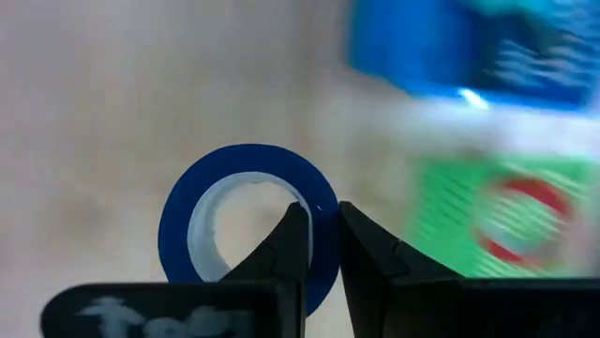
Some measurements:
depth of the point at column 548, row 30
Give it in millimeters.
About 183 mm.
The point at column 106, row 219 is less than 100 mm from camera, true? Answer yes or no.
no
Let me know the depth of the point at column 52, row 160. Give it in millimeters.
131 mm from the camera.
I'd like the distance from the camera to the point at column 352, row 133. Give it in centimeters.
The depth is 18.3 cm.
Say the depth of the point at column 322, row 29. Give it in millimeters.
I'd estimate 161 mm.
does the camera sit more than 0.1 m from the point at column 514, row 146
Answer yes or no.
yes
